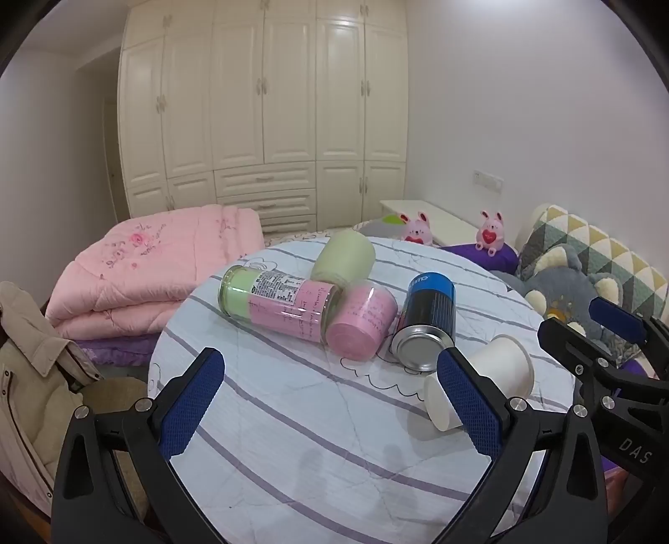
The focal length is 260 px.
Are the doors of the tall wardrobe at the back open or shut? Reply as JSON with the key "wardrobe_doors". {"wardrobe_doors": "shut"}
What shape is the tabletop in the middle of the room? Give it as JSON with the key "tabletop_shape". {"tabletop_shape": "round"}
What's the camera's distance to the spot at 183,326? ~0.296 m.
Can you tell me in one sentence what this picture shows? Black gripper jaws with blue pads reach toward a group of cylindrical containers and a white cup on a table in a bedroom, with bedding, plush toys and a large wardrobe behind.
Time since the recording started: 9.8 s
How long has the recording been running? 9.8 seconds
